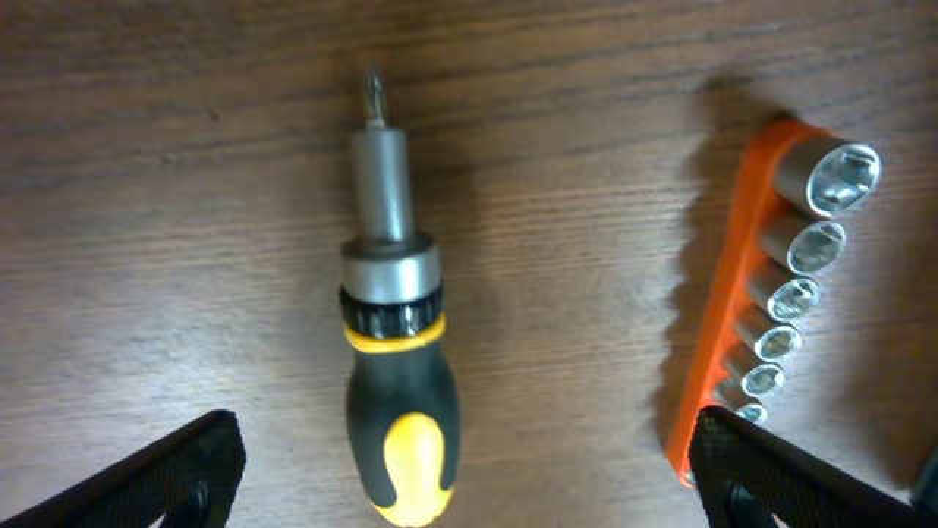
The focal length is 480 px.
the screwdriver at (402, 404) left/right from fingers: 0.6 inches left.
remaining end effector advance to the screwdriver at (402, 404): 0.6 inches.
